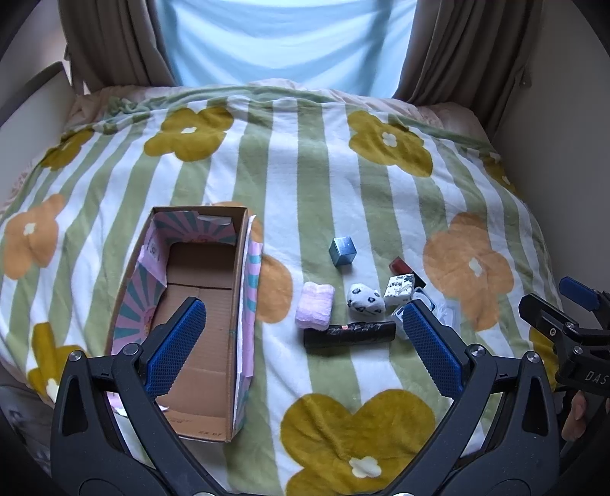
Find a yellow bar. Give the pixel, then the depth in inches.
No yellow bar in view, so I can't say.
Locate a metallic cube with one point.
x=342, y=250
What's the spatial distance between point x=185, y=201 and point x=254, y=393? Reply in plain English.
Taking depth into account, point x=185, y=201 and point x=254, y=393 are 16.5 inches apart.
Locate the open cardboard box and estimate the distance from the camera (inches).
x=215, y=318, 13.7 inches
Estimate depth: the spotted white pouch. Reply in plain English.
The camera sees the spotted white pouch at a depth of 14.7 inches.
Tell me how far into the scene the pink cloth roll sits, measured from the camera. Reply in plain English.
The depth of the pink cloth roll is 13.8 inches.
